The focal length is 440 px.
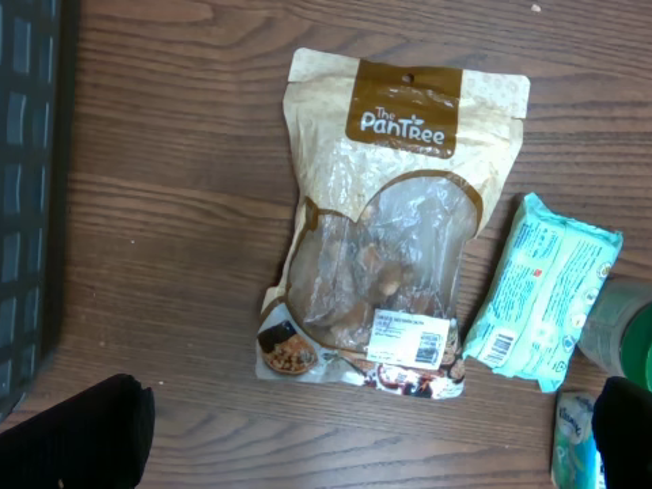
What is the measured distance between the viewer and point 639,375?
23.4 centimetres

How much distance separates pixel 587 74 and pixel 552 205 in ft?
0.310

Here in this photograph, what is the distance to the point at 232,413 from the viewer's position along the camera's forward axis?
1.090 ft

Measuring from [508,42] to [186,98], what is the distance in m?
0.224

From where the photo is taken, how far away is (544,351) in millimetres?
292

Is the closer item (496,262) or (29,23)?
(29,23)

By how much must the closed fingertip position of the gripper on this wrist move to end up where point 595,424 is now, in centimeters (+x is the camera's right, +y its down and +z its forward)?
(5.0, 0.4, -0.7)

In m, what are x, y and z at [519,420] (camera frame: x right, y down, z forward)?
(0.148, 0.134, 0.324)

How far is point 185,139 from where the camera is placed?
0.311 m

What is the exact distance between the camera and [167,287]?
12.72 inches

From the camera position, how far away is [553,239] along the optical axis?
278mm

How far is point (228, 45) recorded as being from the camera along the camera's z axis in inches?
11.91

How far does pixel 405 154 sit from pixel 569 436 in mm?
230

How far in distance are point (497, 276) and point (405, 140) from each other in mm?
110

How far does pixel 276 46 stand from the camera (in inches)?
11.85

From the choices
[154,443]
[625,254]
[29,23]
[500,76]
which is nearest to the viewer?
[29,23]

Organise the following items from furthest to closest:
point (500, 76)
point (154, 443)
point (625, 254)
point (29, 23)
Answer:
point (154, 443), point (625, 254), point (500, 76), point (29, 23)

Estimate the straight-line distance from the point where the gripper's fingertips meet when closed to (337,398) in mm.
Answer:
247

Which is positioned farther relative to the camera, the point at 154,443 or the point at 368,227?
the point at 154,443

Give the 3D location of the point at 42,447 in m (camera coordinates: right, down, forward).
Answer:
(-0.043, 0.031, 0.069)

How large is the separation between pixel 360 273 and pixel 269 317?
0.069 m

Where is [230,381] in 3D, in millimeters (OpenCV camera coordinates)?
(-70, 100, 329)

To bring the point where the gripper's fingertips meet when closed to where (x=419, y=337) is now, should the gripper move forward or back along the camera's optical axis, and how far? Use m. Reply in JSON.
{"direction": "forward", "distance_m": 0.187}

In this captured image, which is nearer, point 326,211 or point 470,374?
point 326,211

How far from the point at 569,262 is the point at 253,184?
221 mm

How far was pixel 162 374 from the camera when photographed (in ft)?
1.085

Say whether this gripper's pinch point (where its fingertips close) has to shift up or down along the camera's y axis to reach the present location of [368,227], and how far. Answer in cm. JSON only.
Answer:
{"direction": "up", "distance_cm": 4.5}
